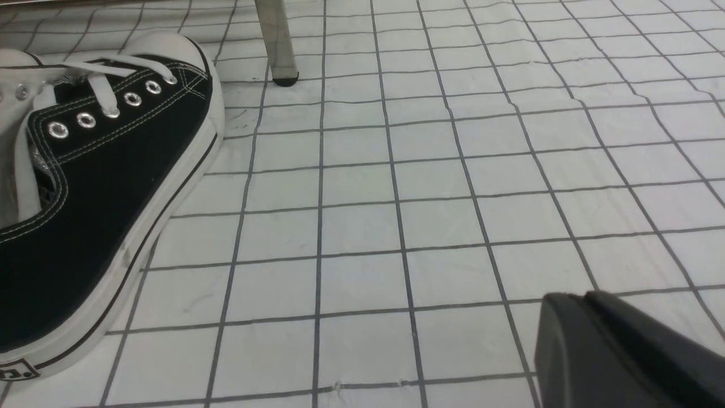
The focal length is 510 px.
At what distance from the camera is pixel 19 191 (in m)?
0.27

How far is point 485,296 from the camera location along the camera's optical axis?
0.26 metres

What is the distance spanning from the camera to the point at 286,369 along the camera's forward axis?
0.24m

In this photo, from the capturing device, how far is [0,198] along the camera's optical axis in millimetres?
261

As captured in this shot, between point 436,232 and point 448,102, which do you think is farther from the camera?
point 448,102

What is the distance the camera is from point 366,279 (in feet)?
0.91

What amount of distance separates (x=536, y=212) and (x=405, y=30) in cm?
25.3

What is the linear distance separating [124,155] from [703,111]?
38.5 cm

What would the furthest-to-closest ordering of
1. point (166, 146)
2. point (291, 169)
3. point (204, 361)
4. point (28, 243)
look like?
1. point (291, 169)
2. point (166, 146)
3. point (204, 361)
4. point (28, 243)

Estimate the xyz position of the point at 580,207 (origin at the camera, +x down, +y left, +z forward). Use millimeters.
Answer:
(-4, -123, 306)

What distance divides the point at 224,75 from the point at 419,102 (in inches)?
6.72

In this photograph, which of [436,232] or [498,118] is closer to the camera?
[436,232]

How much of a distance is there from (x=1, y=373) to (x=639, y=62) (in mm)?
470

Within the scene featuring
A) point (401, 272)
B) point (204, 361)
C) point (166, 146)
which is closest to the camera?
point (204, 361)

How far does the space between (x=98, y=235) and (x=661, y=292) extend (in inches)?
11.17

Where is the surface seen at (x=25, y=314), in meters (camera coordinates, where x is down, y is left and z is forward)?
(0.044, 0.151, 0.224)

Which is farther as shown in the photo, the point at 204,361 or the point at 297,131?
the point at 297,131

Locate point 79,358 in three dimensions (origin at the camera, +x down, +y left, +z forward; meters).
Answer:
(0.071, 0.142, 0.250)

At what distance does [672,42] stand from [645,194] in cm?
20.5

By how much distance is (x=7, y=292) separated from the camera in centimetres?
21.6

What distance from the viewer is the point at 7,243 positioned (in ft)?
0.70

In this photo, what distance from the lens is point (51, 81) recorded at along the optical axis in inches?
11.56

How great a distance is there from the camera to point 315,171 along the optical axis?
1.124ft
